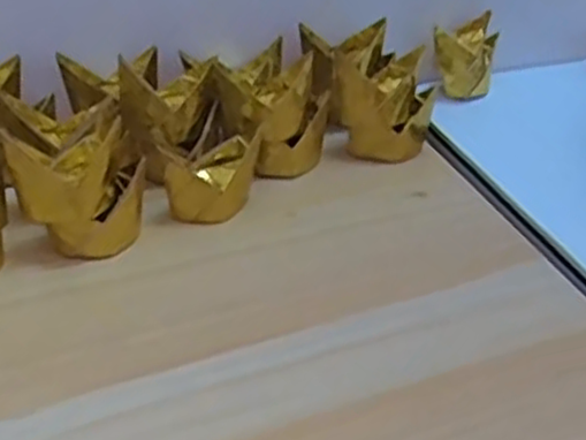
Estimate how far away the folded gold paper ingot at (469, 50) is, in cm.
57.6
